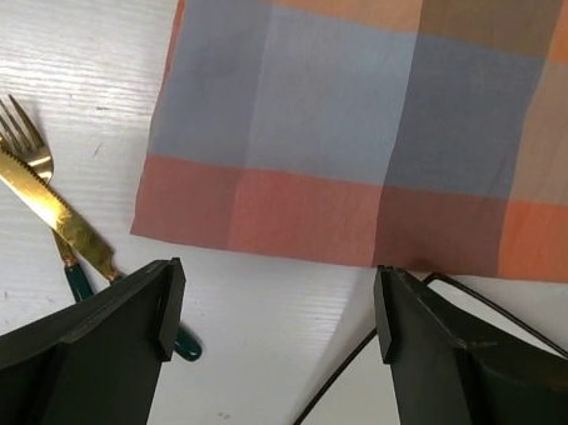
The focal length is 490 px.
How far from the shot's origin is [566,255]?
388mm

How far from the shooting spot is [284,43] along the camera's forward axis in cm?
30.2

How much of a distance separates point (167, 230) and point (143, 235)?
0.053 ft

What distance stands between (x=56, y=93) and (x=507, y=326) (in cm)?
37.2

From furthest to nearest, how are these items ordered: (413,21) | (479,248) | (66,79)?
(479,248)
(413,21)
(66,79)

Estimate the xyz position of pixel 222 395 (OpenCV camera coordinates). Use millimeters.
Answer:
(-46, 136, 363)

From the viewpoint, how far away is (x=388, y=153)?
336mm

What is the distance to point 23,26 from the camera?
285 millimetres

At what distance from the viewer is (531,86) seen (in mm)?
346

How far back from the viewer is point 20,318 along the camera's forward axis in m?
0.32

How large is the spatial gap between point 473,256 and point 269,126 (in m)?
0.19

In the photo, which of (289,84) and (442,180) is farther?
(442,180)

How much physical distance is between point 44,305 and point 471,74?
0.33m

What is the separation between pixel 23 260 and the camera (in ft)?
1.03

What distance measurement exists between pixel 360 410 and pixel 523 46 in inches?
11.73

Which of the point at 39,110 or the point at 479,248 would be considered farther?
the point at 479,248

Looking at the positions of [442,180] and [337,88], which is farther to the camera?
[442,180]

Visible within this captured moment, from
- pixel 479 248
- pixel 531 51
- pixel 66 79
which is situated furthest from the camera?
pixel 479 248

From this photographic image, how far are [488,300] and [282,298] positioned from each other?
167mm

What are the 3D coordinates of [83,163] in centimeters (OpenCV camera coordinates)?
(-12.5, -3.1, 30.8)

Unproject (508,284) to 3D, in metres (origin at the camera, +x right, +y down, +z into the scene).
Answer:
(0.182, 0.058, 0.391)

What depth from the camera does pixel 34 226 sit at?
0.31 meters

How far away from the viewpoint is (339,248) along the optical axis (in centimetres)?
34.6
